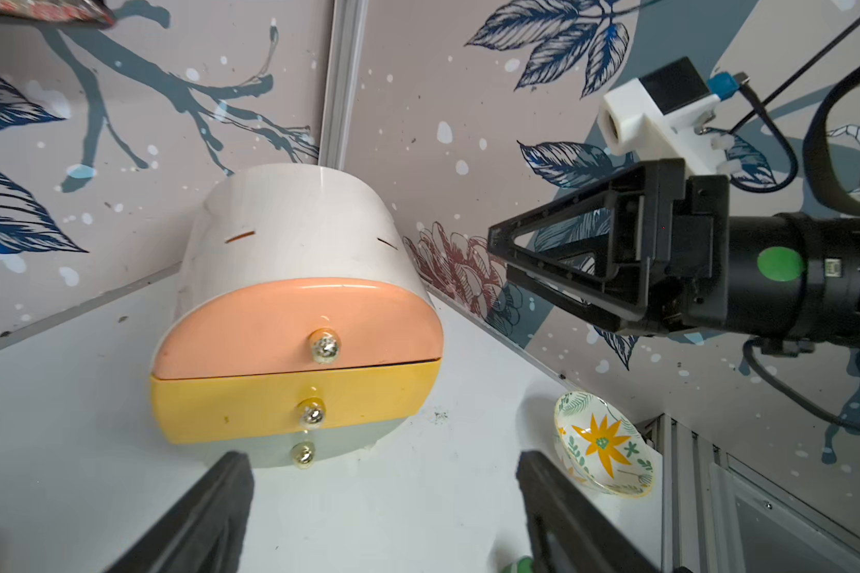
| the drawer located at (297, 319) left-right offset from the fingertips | left: 61 millimeters |
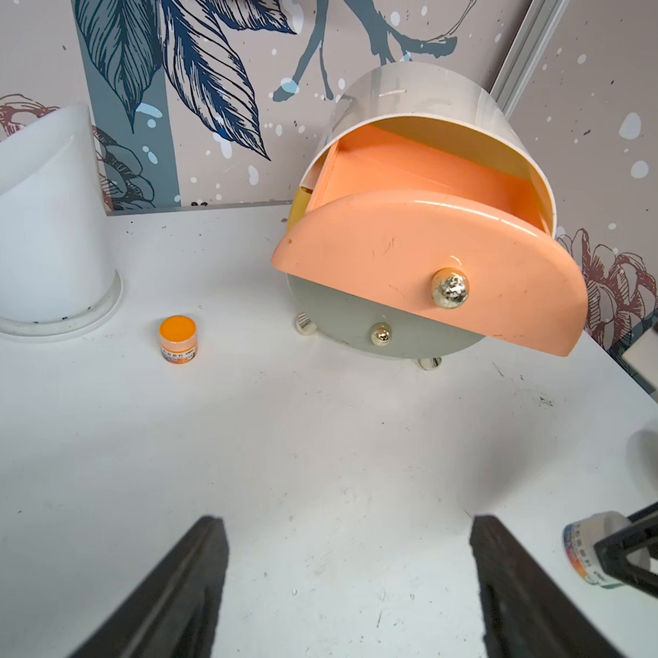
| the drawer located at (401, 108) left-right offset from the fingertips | right: 37 millimeters |
